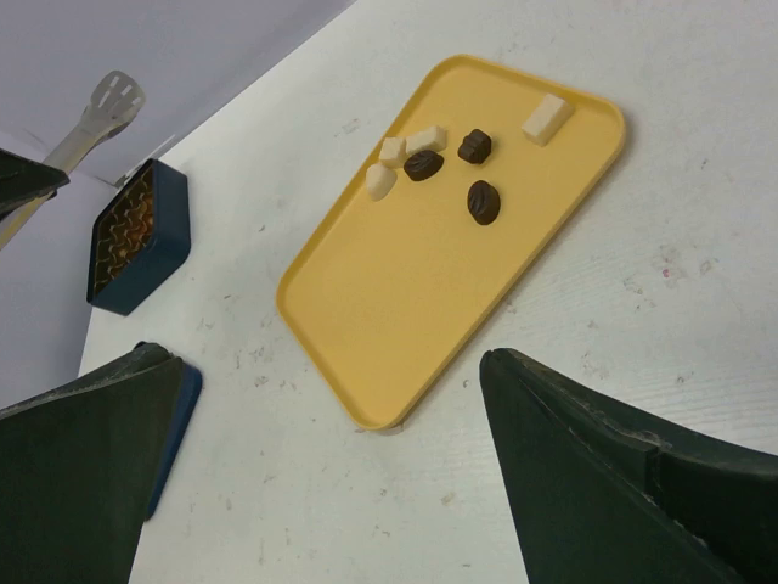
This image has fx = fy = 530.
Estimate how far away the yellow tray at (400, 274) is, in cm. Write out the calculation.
True size ≈ 30.8 cm
Opposite edges: (320, 368), (549, 82)
Apparent size = √((549 − 320)² + (368 − 82)²) = 366 px
Depth = focal length × true size / apparent size = 530 × 30.8 / 366 = 44.6 cm
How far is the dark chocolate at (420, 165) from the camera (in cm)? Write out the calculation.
True size ≈ 3.4 cm
Opposite edges: (406, 173), (440, 156)
Apparent size = √((440 − 406)² + (173 − 156)²) = 38 px
Depth = focal length × true size / apparent size = 530 × 3.4 / 38 = 47.4 cm
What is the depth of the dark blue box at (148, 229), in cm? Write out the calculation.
True size ≈ 22.4 cm
Opposite edges: (87, 299), (186, 187)
Apparent size = √((186 − 87)² + (299 − 187)²) = 149 px
Depth = focal length × true size / apparent size = 530 × 22.4 / 149 = 79.7 cm
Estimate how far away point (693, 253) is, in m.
0.312
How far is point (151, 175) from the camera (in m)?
0.817
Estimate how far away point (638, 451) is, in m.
0.075
